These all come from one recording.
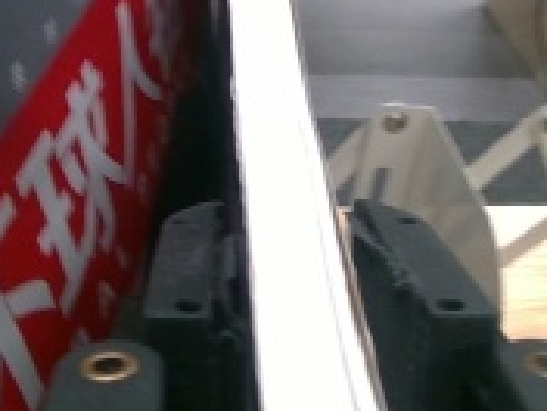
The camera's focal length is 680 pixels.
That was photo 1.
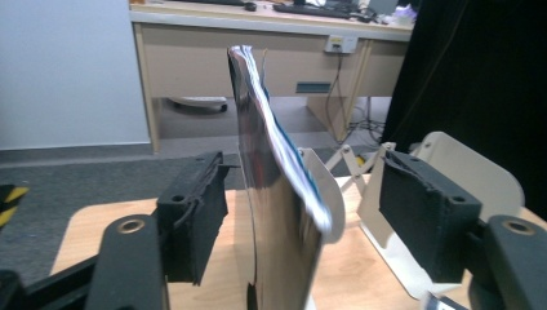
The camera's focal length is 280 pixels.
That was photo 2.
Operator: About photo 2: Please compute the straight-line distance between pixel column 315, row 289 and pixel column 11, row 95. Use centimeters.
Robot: 155 cm
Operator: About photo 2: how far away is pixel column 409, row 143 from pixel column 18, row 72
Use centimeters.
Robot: 192 cm
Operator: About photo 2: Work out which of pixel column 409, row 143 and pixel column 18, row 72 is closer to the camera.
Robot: pixel column 18, row 72
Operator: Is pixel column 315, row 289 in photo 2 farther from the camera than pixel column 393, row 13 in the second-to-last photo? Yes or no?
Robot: no
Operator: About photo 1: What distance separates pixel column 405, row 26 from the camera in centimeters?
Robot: 204 cm
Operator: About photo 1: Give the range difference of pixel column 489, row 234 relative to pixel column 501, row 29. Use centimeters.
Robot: -181 cm
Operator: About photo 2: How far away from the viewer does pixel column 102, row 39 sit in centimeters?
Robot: 119 cm
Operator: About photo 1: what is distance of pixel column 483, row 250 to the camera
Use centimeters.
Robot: 24 cm
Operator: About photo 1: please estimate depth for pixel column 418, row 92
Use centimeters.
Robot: 178 cm
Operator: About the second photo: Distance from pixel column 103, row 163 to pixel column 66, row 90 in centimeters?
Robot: 40 cm
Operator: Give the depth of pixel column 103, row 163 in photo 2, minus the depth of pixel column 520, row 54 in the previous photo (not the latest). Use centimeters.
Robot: -43 cm
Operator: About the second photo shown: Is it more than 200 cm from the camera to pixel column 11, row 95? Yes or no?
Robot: no
